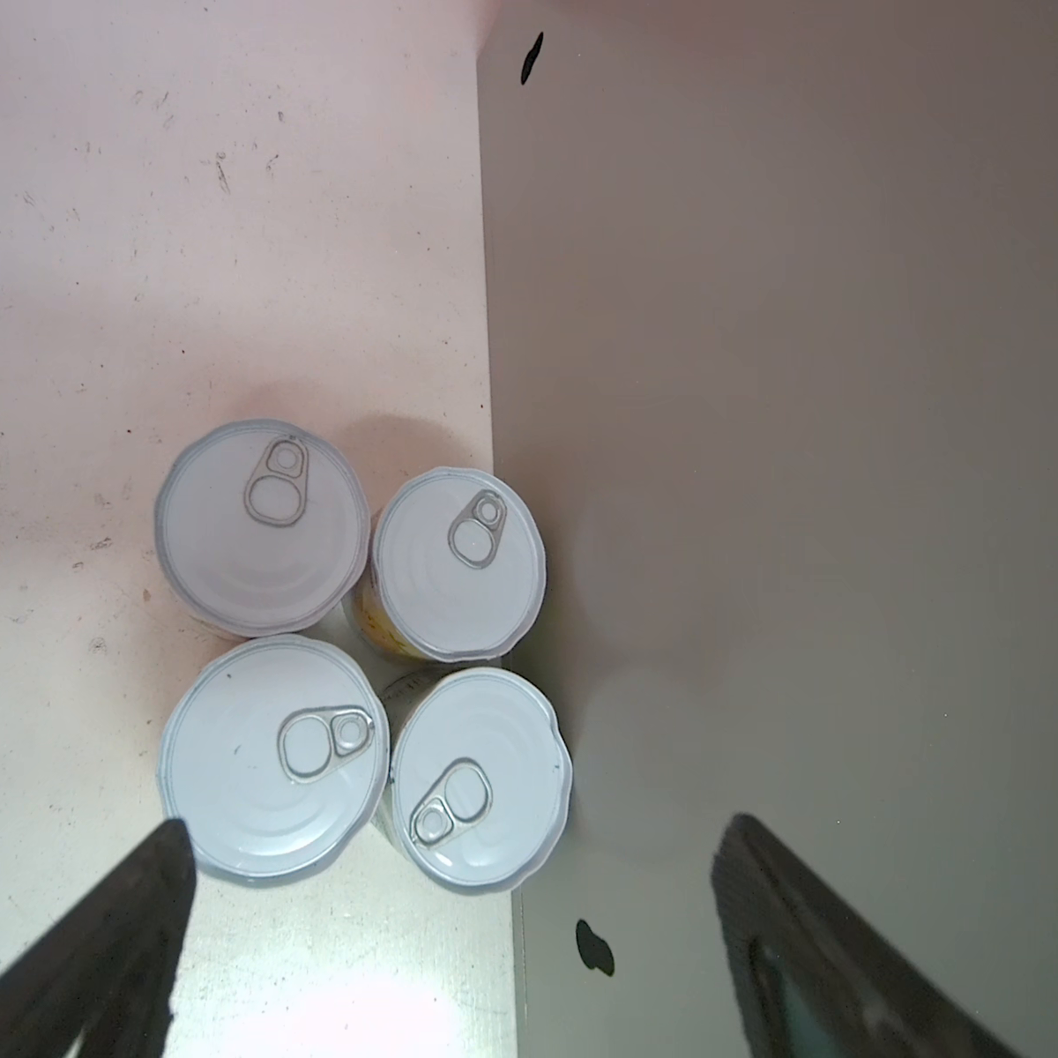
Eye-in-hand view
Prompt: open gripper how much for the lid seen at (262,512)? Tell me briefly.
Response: Approximately 2.9 inches.

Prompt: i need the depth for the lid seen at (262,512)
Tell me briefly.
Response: Around 8.4 inches.

